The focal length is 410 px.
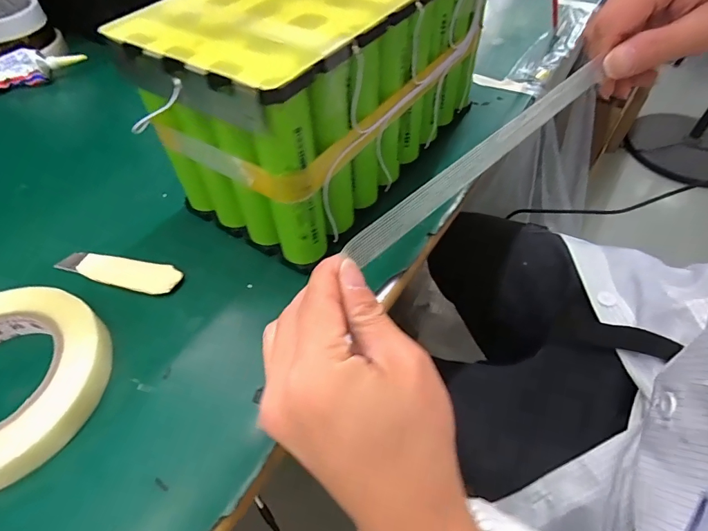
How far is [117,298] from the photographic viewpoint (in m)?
0.29

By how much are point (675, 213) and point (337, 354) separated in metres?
1.79

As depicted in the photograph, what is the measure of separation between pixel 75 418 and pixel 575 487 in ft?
1.34

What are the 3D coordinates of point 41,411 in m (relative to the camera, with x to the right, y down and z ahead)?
(-0.173, 0.081, 0.230)

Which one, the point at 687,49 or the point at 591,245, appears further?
the point at 591,245

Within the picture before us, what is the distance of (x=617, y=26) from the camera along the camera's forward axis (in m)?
0.26

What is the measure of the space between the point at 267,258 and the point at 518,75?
0.36m

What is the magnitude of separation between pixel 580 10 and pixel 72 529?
2.519ft

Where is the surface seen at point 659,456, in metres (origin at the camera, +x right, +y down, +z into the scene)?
(0.243, 0.152, 0.330)

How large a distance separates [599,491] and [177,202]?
45.2 centimetres

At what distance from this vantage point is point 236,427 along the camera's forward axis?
9.35 inches

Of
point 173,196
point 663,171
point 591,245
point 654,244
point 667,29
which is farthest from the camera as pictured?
point 654,244

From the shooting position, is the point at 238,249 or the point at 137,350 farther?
the point at 238,249

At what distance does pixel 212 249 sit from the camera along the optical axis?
0.33 metres

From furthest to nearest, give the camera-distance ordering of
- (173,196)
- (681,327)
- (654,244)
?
(654,244) → (681,327) → (173,196)

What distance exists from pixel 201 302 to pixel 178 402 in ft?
0.23

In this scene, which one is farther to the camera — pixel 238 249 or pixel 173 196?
pixel 173 196

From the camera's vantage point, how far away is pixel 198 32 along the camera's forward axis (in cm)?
23.3

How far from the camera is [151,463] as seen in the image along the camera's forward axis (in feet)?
0.74

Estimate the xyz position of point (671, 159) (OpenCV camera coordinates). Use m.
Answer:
(1.109, -0.370, 1.446)

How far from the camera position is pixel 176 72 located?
0.728 feet

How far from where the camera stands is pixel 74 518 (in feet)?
0.70

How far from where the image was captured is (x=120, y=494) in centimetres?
21.8
